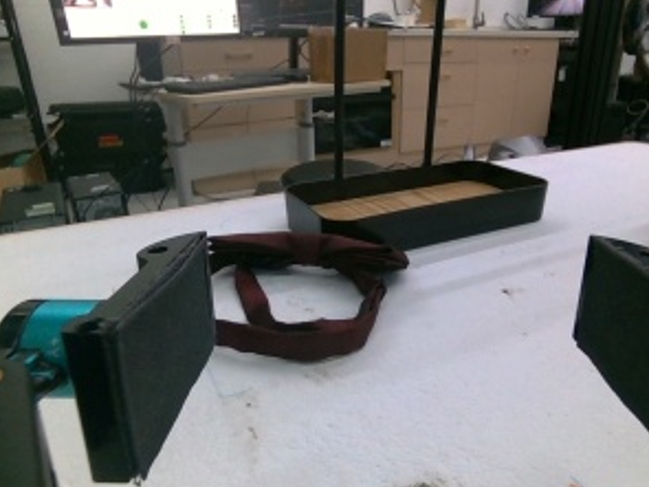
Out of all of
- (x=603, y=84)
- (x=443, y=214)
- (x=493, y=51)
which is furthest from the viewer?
(x=493, y=51)

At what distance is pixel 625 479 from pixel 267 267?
0.217 m

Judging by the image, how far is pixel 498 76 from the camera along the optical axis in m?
2.795

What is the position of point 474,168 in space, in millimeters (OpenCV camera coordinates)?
(143, -72, 450)

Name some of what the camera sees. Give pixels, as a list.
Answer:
- black wooden-floored tray [421,199]

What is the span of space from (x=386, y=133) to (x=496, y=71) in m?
0.759

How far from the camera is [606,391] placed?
0.194m

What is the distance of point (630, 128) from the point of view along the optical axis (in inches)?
109.46

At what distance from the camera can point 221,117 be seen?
2.368m

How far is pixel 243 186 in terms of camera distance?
2.504 meters

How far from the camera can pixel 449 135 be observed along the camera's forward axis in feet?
9.203

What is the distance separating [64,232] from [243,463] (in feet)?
0.962

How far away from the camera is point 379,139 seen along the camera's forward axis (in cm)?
279.2

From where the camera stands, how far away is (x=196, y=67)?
237.9 centimetres

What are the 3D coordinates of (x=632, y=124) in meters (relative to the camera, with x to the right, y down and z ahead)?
(1.866, -0.720, 2.778)

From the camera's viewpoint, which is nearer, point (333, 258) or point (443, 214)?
point (333, 258)

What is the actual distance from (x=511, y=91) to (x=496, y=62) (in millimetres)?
220

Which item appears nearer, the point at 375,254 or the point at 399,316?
the point at 399,316
